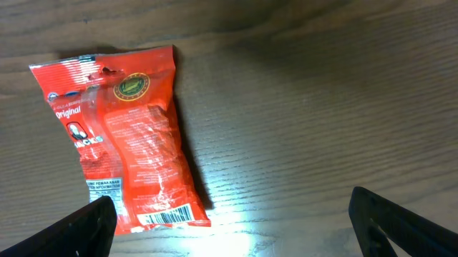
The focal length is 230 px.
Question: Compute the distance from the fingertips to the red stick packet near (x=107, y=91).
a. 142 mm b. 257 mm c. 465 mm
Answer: a

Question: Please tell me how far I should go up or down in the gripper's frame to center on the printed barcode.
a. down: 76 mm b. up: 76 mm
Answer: a

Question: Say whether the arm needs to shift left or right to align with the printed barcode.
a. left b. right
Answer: a

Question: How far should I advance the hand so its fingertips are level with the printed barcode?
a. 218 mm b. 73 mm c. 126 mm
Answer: b

